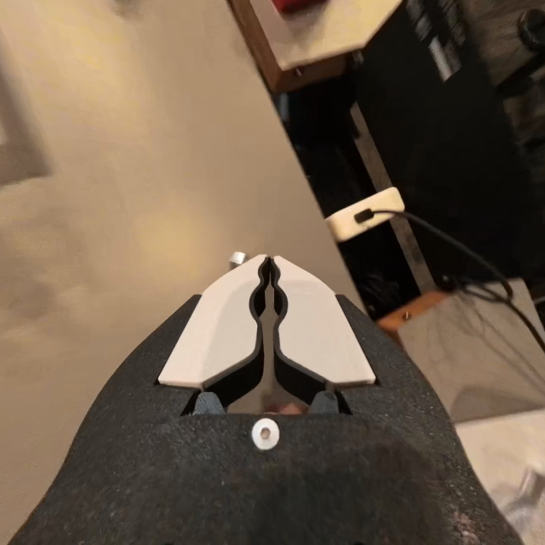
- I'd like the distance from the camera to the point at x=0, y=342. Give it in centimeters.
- Approx. 15.8 cm.
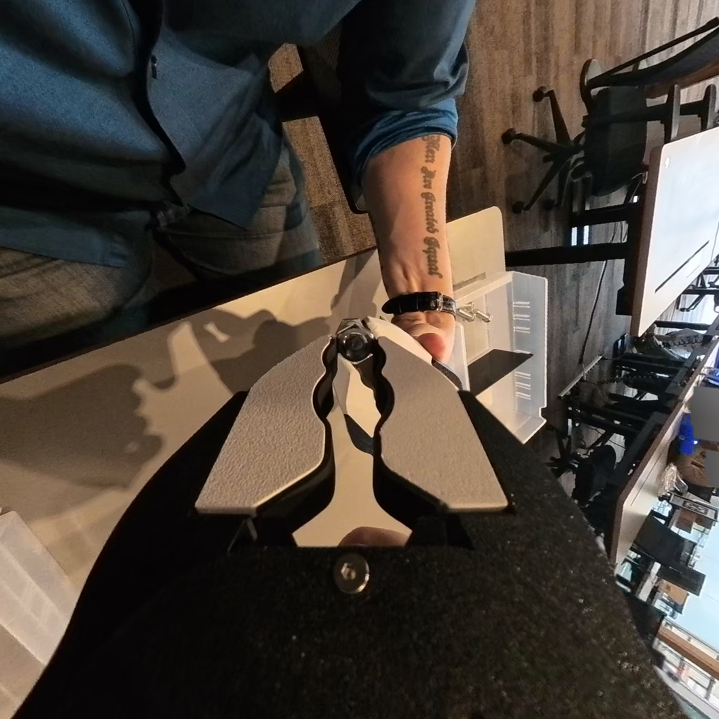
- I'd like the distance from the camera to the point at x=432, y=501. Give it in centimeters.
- Approx. 6.5 cm.
